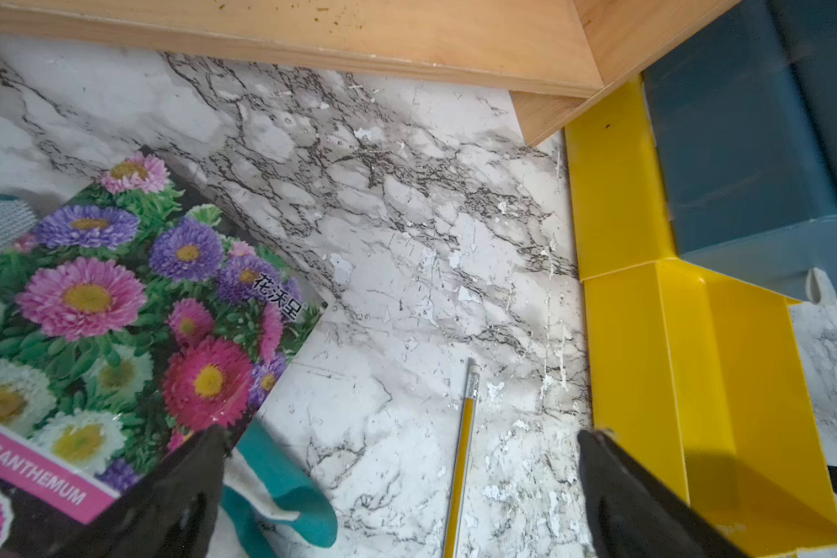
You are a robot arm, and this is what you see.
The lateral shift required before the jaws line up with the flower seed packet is 107 mm to the left.
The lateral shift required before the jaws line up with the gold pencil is 47 mm to the right.
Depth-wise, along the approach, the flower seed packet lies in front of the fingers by 53 mm.
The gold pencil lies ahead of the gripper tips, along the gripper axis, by 112 mm.
